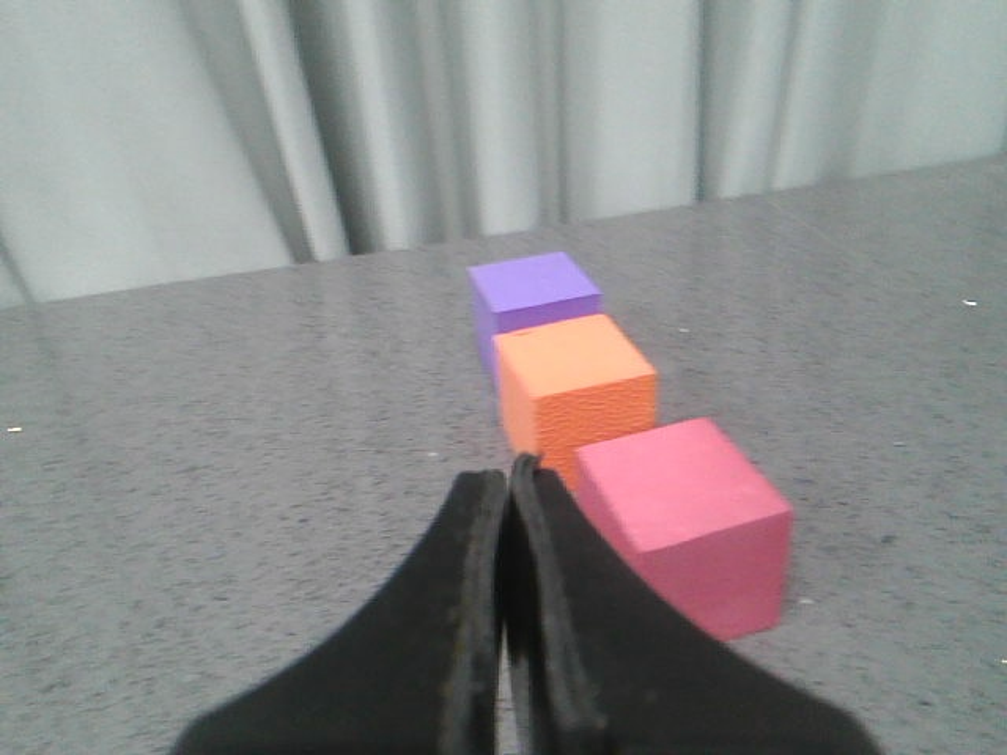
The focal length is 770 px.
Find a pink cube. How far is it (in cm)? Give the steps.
Position in the image: (677, 499)
Opposite edges: (620, 439), (779, 609)
Span in pixels = √((779 - 620)² + (609 - 439)²) = 233 px
True span ≈ 8.5 cm
Distance = focal length · true span / span in pixels = 770 · 8.5 / 233 = 28.1 cm
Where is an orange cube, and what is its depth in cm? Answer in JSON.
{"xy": [578, 386], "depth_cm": 34.3}
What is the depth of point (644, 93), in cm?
62.8
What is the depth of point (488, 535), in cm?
9.6
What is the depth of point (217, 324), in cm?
54.5
